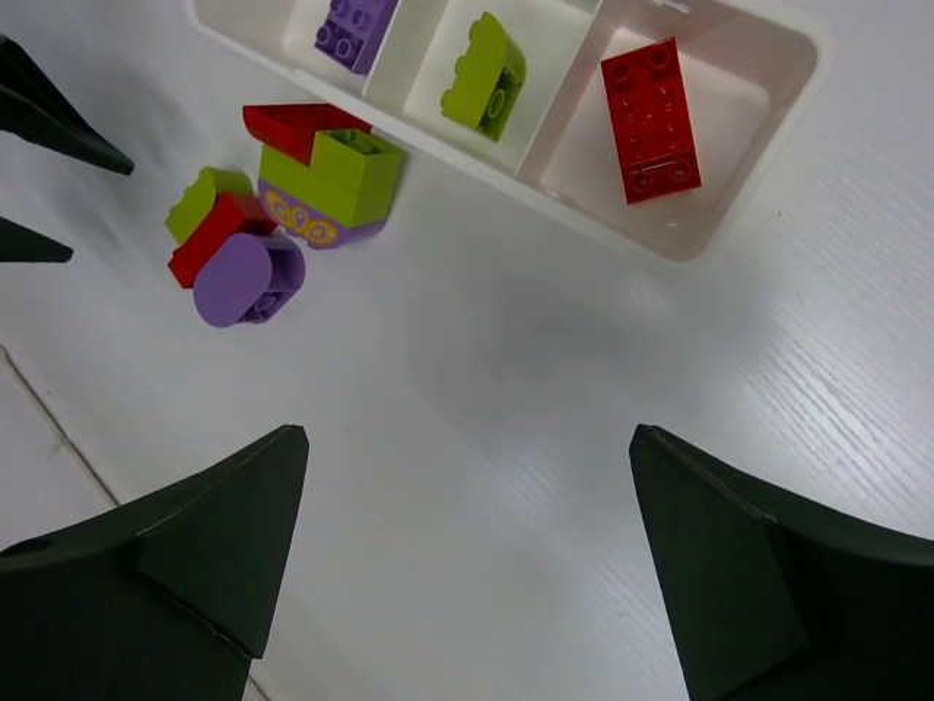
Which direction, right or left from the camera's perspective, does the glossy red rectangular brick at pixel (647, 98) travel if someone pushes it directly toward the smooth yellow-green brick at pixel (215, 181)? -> left
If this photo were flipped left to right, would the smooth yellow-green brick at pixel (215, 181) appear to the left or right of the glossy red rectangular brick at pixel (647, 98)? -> right
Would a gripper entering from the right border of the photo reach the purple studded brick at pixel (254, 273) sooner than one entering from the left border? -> no
